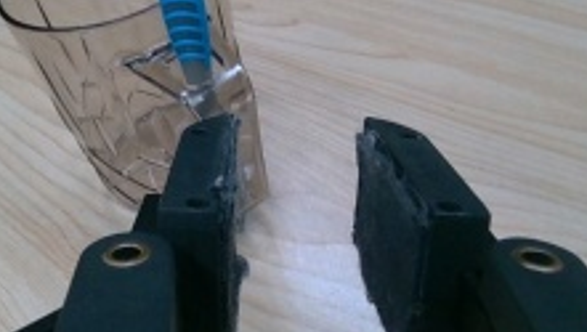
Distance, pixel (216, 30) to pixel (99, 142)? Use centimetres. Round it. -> They're about 6 centimetres apart.
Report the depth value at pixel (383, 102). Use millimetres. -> Depth: 273 millimetres.
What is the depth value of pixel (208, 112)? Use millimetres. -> It's about 168 millimetres away.
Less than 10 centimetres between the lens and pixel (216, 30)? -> No.
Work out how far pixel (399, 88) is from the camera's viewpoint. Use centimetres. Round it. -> The camera is 28 centimetres from pixel (399, 88).
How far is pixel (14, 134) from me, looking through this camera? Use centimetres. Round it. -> It's 28 centimetres away.
